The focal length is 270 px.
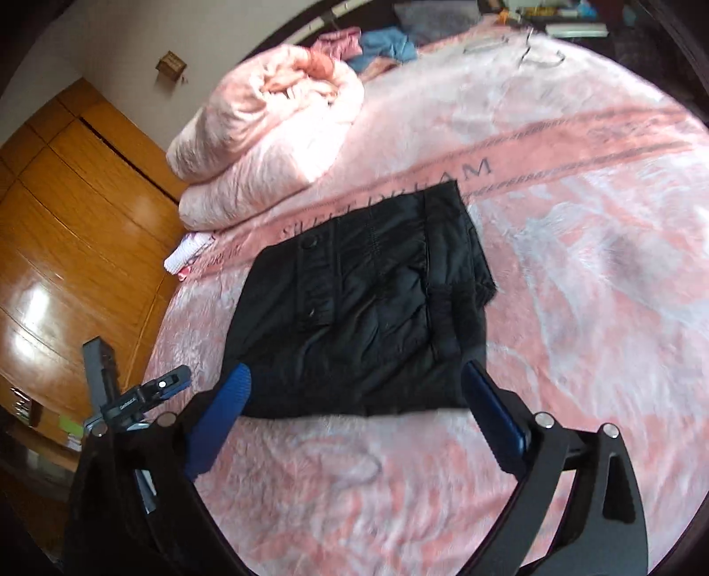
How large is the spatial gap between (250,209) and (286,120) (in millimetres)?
277

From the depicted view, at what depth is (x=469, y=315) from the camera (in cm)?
22.6

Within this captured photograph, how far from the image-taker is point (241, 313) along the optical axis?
0.38 meters

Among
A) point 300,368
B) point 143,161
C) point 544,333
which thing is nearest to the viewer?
point 544,333

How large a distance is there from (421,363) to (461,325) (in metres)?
0.05

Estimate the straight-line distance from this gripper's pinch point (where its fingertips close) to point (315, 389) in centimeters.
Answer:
15.8

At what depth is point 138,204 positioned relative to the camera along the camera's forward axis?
1665mm

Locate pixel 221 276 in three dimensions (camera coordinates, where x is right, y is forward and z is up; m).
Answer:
(-0.370, 0.677, 0.040)

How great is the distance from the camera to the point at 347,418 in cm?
26.7

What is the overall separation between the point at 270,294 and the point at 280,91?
61.0 centimetres

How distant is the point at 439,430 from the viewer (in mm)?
210

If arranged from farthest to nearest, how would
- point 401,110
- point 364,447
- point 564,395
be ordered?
point 401,110, point 364,447, point 564,395

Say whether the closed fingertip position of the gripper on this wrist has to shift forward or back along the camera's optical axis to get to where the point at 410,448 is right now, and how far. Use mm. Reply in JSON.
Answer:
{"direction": "forward", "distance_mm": 86}

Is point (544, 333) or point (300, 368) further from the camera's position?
point (300, 368)

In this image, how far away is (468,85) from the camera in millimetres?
506

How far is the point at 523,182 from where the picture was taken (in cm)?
29.2

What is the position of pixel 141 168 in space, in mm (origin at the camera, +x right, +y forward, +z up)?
(-1911, 1652, 1084)

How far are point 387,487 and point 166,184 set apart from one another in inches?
103.51

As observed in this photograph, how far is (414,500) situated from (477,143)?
50.1 centimetres

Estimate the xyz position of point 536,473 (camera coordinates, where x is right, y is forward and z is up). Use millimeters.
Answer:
(48, 48, -49)

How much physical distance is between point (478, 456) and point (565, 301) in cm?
15.8

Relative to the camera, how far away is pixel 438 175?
1.291ft

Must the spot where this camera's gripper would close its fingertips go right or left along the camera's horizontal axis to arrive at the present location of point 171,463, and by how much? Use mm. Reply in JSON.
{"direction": "left", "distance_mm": 52}

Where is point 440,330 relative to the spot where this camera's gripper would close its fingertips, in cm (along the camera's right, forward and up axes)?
(7.2, 10.0, 0.2)

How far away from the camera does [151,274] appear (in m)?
1.73

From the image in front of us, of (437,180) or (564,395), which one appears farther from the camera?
(437,180)

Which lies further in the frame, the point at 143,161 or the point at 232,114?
the point at 143,161
